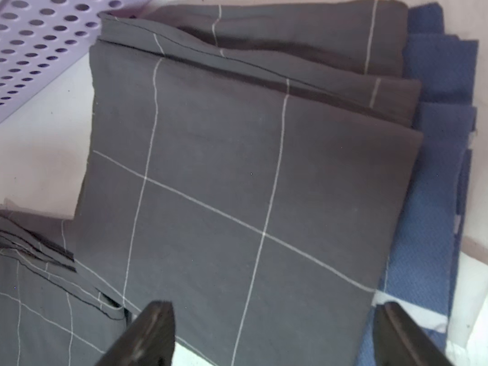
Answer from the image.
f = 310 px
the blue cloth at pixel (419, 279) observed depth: 0.146 m
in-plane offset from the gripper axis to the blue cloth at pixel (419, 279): right: 0.065 m; down: 0.031 m
